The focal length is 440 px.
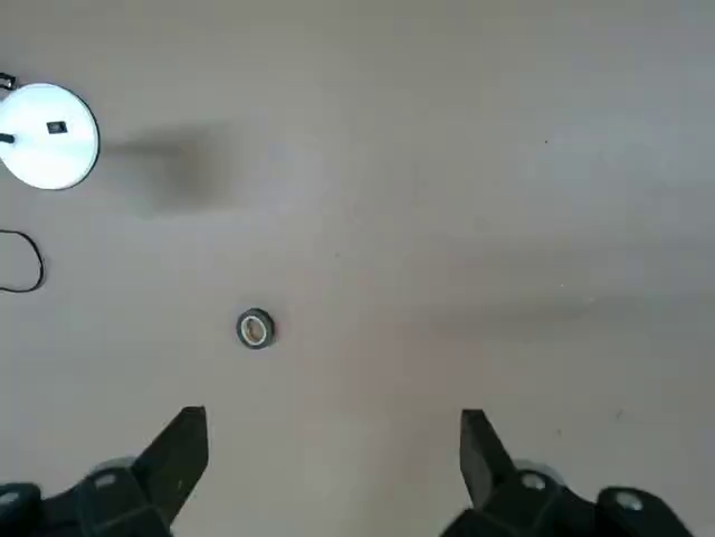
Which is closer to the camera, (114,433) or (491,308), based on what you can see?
(491,308)

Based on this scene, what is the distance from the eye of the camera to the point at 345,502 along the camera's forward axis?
2.122 feet

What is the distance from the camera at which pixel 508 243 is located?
58.6 centimetres

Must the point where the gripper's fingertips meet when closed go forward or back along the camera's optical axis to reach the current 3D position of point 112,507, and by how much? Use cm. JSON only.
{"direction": "back", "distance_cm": 7.1}

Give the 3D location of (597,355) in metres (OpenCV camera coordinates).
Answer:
(0.331, 0.112, 0.600)

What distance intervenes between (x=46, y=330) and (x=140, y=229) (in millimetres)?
213

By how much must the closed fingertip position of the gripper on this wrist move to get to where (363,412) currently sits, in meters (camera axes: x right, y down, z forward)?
(0.014, 0.148, 0.470)

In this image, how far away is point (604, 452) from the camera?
0.62m

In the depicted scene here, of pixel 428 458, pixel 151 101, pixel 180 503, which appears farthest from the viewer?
pixel 428 458

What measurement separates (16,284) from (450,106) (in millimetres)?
665

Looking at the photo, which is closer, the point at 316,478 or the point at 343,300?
the point at 343,300

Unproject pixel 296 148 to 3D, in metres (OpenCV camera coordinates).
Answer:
(-0.084, -0.170, 0.582)

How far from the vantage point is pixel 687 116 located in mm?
554

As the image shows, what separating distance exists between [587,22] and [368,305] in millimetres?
459

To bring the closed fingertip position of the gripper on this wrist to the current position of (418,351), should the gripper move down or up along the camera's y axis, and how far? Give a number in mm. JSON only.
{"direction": "down", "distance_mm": 58}

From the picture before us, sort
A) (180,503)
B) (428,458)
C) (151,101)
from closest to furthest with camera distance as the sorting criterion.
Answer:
1. (180,503)
2. (151,101)
3. (428,458)

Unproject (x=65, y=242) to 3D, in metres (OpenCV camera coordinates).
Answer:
(-0.420, -0.046, 0.614)

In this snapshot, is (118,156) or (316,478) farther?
(316,478)

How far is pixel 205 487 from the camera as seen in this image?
65.4 centimetres

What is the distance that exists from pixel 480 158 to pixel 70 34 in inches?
22.50

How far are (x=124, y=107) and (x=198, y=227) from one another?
0.618 ft

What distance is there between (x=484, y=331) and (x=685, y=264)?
28.2 cm

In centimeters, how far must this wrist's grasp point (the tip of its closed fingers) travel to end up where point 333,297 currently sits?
45.0

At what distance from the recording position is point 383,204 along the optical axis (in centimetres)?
58.6

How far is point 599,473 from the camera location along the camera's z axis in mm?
623

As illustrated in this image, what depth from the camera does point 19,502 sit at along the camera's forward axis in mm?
90

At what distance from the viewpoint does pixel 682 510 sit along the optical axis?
0.62 metres
